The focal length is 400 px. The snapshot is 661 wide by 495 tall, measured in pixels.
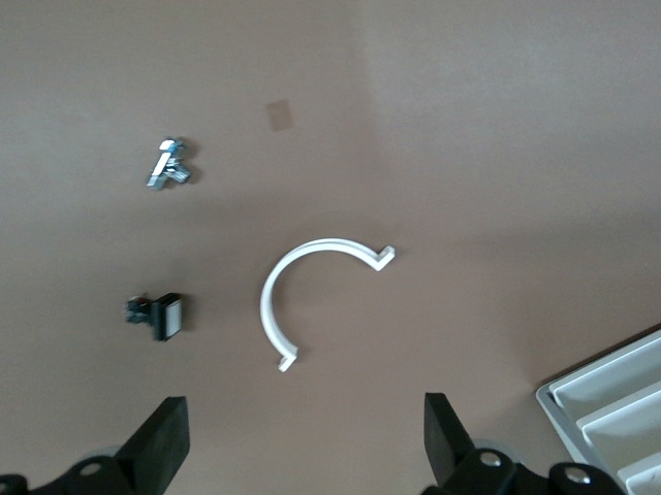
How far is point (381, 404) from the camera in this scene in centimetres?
52.1

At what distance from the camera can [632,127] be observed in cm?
42.6

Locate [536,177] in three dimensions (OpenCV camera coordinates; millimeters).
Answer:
(225, -82, 441)

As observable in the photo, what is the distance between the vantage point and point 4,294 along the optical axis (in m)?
0.487

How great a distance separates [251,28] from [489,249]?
35.2 centimetres

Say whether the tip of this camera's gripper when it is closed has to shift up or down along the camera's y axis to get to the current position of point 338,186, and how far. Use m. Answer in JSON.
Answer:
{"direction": "up", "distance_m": 0.136}

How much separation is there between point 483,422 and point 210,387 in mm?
363

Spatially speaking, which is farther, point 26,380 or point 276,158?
point 26,380

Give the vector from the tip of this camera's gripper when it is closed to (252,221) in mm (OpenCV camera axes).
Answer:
(-83, -97, 295)

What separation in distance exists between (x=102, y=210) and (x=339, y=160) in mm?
278

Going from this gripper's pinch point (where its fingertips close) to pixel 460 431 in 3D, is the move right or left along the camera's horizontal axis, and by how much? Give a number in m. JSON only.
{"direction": "right", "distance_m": 0.049}

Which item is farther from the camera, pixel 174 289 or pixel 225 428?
pixel 225 428

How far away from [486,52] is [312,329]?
0.364m

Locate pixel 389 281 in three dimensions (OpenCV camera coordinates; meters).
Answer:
(0.067, 0.035, 0.476)

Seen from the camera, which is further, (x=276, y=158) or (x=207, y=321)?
(x=207, y=321)

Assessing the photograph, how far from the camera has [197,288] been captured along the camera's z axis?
48.2cm

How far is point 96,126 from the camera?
1.420ft

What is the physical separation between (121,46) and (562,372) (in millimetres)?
637

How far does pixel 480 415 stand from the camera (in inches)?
20.63

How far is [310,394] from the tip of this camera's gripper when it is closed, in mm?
376

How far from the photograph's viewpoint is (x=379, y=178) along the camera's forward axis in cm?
44.5

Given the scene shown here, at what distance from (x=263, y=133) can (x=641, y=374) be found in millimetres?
526

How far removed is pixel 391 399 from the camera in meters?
0.519

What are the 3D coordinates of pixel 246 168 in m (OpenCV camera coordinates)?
(-0.097, -0.092, 0.443)

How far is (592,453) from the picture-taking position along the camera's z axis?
1.334ft
